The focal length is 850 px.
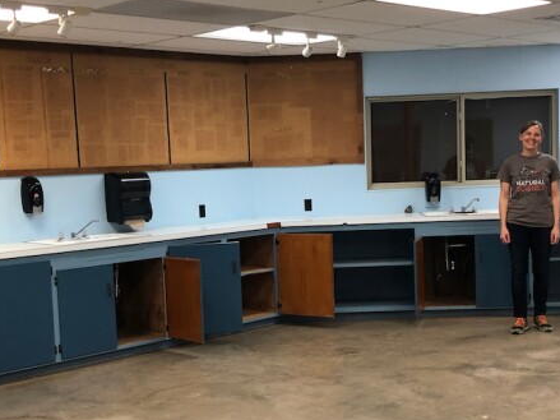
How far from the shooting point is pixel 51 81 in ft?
22.4

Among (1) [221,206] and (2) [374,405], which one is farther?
(1) [221,206]

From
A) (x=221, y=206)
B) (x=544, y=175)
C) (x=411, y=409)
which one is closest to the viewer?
(x=411, y=409)

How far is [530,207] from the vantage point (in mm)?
6604

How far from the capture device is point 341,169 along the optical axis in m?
8.08

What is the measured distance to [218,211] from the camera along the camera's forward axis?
7.97 meters

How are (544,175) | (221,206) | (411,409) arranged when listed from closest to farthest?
(411,409)
(544,175)
(221,206)

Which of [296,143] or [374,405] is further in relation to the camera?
[296,143]

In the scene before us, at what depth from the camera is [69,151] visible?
6924mm

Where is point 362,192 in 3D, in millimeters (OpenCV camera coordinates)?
(789, -166, 8080)

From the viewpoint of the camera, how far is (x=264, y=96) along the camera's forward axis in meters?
8.13

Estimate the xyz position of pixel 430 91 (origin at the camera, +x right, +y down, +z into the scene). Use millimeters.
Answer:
(1419, -1113, 8052)

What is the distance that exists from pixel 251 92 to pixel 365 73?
3.56 feet

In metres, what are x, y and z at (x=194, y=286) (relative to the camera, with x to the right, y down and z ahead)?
(-0.65, 0.59, 6.46)

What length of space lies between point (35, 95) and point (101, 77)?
635 mm

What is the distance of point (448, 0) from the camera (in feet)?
18.8

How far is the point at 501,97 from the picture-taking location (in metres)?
8.13

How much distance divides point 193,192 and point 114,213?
0.98 metres

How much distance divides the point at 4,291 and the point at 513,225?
12.7ft

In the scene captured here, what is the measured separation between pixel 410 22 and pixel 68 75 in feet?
8.99

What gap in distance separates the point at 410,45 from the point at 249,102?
5.23 ft

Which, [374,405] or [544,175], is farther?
[544,175]

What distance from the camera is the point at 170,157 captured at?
25.0 feet
